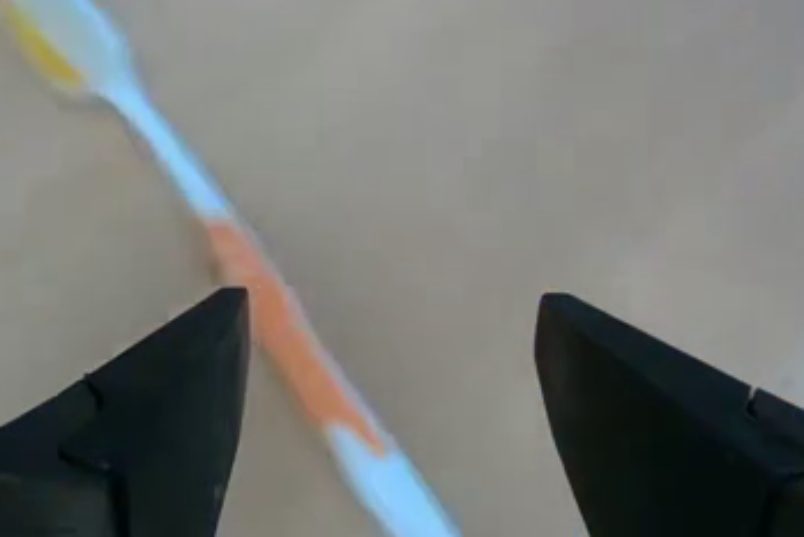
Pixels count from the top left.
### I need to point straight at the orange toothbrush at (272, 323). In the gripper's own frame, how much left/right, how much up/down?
2.1cm to the left, 2.7cm down

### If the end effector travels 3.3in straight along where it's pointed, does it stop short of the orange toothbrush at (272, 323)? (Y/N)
N

